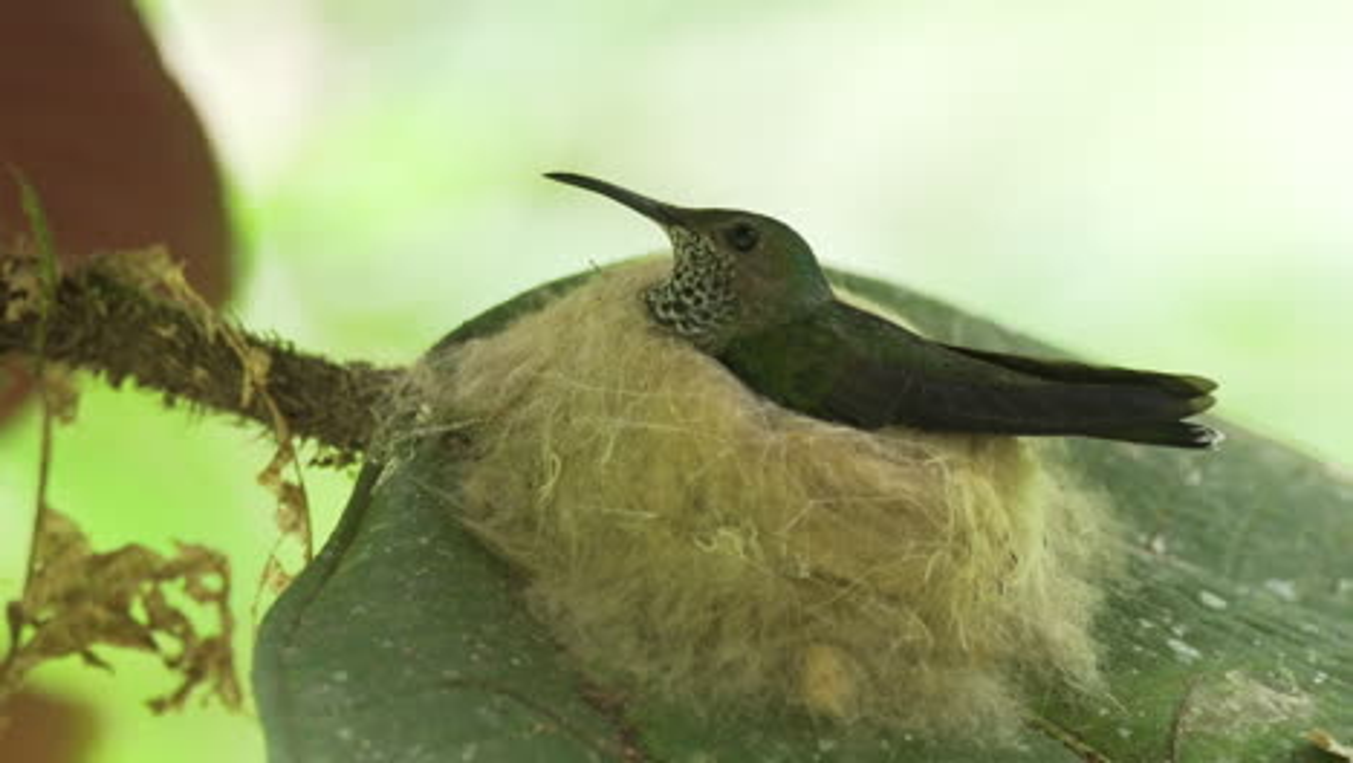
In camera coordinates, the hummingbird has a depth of 0.373 m.
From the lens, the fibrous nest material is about 0.357 m away.
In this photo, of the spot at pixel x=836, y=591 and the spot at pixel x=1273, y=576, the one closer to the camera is the spot at pixel x=836, y=591.
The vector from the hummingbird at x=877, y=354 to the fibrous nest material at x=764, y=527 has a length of 0.035 m.
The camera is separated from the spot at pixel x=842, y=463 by 0.357 m.
